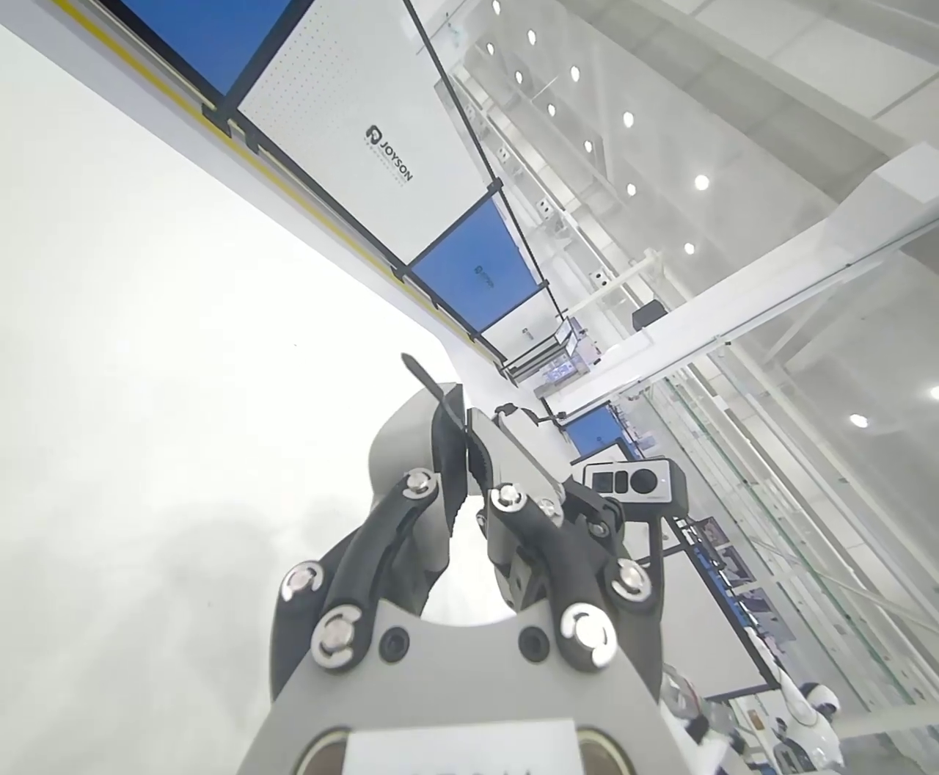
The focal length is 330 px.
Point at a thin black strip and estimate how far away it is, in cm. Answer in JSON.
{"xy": [494, 186], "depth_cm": 232.3}
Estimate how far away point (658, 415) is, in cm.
460.8
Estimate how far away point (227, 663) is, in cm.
16.4
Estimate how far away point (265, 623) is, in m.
0.188
